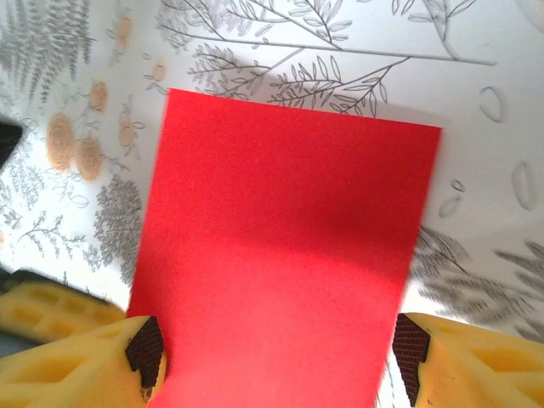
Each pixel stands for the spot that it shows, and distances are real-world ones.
The distance from point (198,330) to point (202,110) is three inches.
distance from point (424,255) to point (415,91) is roughly two inches
The estimated depth of point (384,159) from the camera is four inches.
From the viewpoint of this photo, point (415,91) is four inches away.
